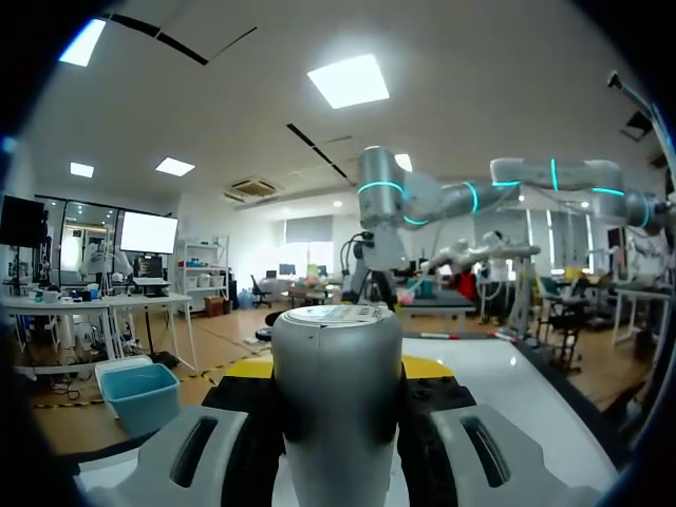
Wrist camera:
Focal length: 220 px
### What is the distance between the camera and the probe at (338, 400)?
0.2 ft

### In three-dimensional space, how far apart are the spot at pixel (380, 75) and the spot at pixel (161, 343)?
12.6 ft

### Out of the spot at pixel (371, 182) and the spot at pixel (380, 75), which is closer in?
the spot at pixel (371, 182)

